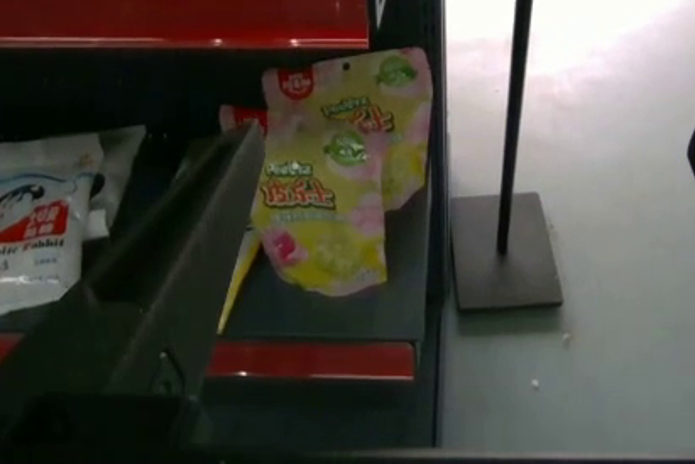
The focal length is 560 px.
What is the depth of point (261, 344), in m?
0.579
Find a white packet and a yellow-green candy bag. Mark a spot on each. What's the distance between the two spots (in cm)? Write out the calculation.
White packet: pixel (21, 271), depth ≈ 60.9 cm
Yellow-green candy bag: pixel (318, 209), depth ≈ 53.9 cm
Offset across the image ≈ 34.9 cm
Depth offset = 60.9 - 53.9 = 7.0 cm
Total distance = √(offset across the image² + depth offset²) = √(34.9² + 7.0²) = 35.6 cm
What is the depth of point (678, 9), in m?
1.844
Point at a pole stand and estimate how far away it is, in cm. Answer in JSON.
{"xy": [509, 280], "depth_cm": 117.4}
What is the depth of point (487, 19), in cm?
178.9
